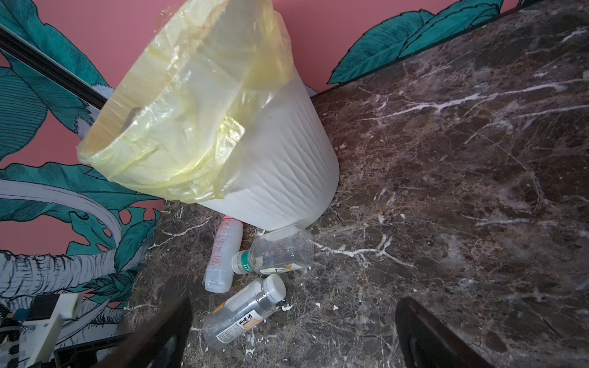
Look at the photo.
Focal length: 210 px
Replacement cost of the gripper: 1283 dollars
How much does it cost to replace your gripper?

1283 dollars

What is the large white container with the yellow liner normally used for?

It is normally used for collecting rubbish.

What's the z-distance of the bin at x=280, y=178 from the camera? Give it in inches. Digits only.

10.6

i need the depth for the bottles at x=242, y=315
Give it in inches. Digits only.

12.8

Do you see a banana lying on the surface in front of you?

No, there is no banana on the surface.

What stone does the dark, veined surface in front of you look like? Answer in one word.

Marble

